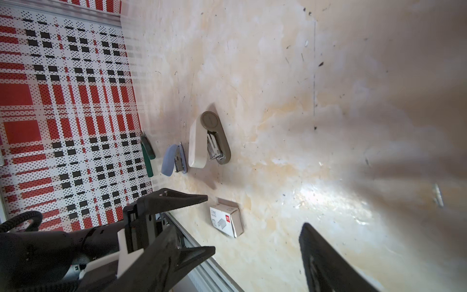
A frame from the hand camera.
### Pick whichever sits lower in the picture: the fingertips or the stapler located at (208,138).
the fingertips

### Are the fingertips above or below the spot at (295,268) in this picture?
above

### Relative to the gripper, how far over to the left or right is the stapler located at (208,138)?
3.3 centimetres to the left

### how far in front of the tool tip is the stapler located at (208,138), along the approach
~12.6 centimetres

